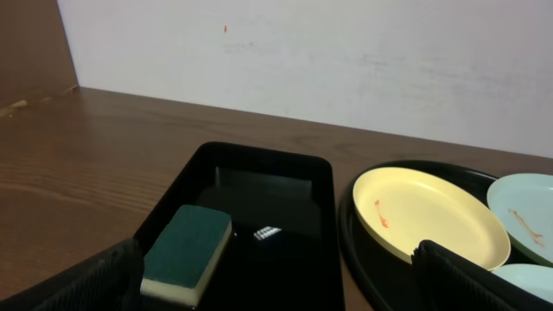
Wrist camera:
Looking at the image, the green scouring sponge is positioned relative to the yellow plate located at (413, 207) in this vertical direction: down.
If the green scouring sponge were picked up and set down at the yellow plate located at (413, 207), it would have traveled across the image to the right.
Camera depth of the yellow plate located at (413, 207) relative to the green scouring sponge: farther.
